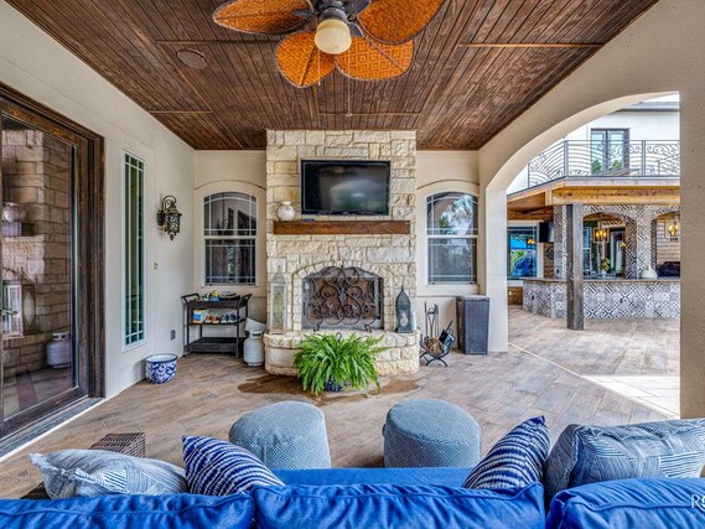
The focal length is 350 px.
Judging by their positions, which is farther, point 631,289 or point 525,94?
point 631,289

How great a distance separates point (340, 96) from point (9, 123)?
2.72 metres

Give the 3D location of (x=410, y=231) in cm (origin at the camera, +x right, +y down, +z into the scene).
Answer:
(77, -44, 470)

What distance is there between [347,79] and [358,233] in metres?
1.88

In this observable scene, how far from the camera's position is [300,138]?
184 inches

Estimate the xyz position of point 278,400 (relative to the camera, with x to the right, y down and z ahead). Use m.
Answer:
(-0.72, 1.32, 3.43)

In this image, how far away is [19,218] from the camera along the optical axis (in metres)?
2.68

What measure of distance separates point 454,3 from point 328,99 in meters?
1.69

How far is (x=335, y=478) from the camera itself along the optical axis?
4.76 feet

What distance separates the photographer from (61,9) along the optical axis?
2.43 m

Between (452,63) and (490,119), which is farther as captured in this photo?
(490,119)

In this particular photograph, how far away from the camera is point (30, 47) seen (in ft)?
8.51

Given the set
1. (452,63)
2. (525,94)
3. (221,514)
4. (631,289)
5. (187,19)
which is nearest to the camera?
(221,514)

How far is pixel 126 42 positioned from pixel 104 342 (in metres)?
2.67

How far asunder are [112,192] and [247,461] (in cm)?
351

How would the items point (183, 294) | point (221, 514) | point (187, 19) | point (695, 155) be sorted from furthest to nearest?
point (183, 294) > point (187, 19) > point (695, 155) > point (221, 514)

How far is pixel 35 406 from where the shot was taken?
279 centimetres

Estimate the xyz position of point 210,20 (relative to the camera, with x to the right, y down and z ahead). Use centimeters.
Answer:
(-101, -173, 250)

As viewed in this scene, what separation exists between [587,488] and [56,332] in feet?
12.5

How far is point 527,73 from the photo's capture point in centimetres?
329

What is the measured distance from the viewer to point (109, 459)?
3.34 ft

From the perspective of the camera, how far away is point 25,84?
2.57 meters

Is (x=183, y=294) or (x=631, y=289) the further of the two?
(x=631, y=289)
